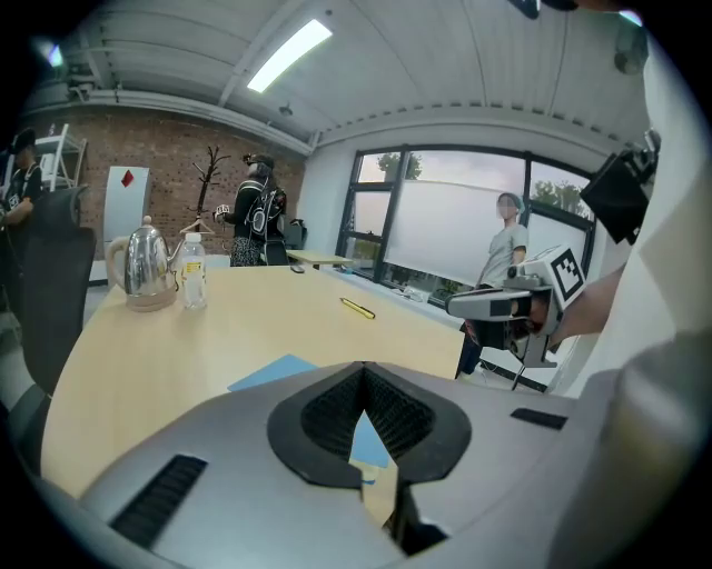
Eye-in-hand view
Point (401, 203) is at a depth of two hundred thirty-two centimetres.
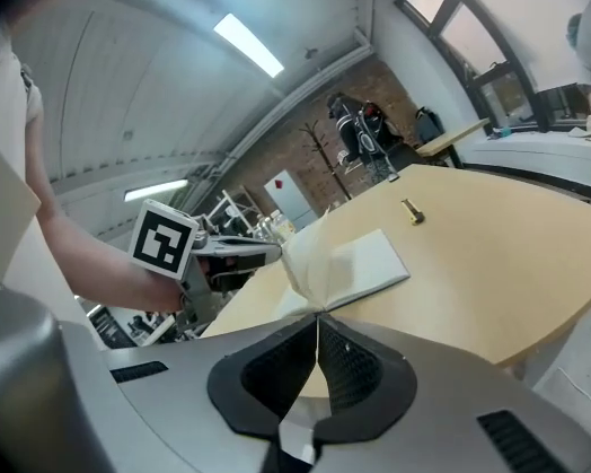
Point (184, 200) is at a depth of four hundred six centimetres.
